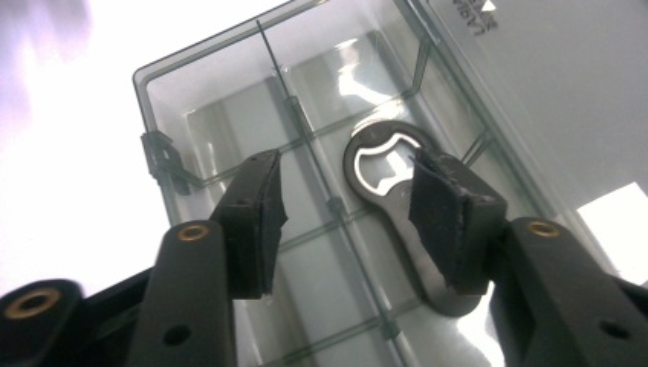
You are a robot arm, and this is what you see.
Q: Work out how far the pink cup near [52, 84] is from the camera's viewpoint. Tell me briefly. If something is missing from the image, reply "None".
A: None
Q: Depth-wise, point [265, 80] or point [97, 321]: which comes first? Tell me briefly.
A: Going with point [97, 321].
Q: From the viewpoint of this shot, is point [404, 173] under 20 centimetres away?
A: Yes
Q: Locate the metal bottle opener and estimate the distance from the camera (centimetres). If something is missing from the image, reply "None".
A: [401, 208], 15.6 centimetres
